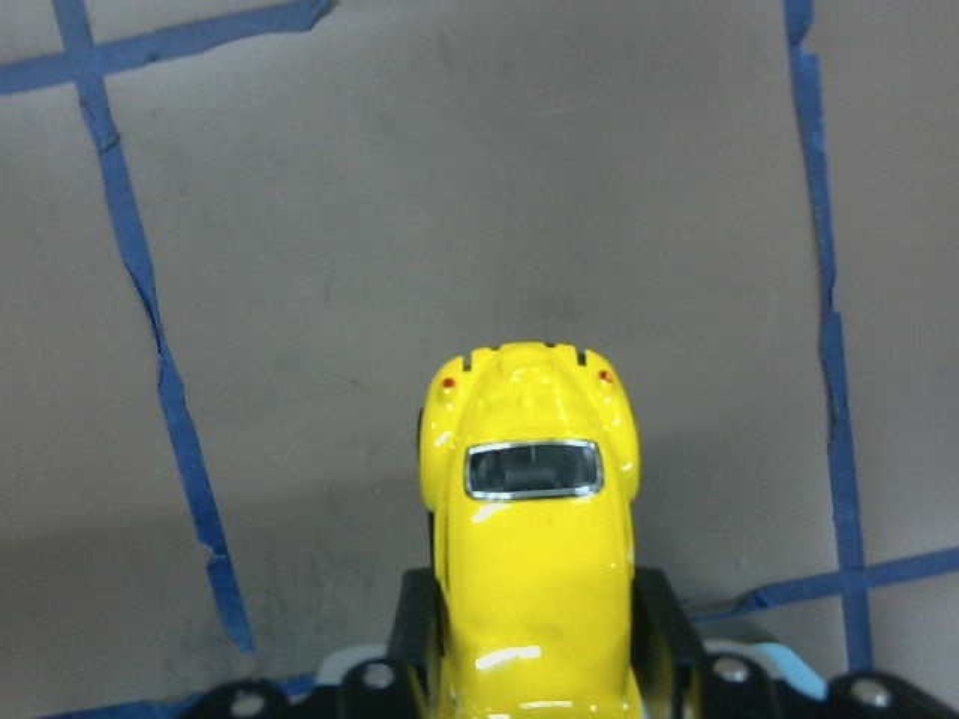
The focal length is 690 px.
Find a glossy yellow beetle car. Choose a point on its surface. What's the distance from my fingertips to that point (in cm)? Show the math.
Where the fingertips would meet: pixel (535, 615), depth ≈ 16.0 cm
Glossy yellow beetle car: pixel (528, 430), depth ≈ 14.7 cm
Ahead = object depth − fingertip depth = 14.7 − 16.0 = -1.3 cm
Right of the fingertips ≈ -0.2 cm
Down from the fingertips ≈ -4.4 cm
Distance = √(ahead² + right² + down²) = √((-1.3)² + (-0.2)² + (-4.4)²) = 4.6 cm
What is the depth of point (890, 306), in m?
0.250
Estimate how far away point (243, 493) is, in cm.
26.0
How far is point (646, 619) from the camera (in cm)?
14.0
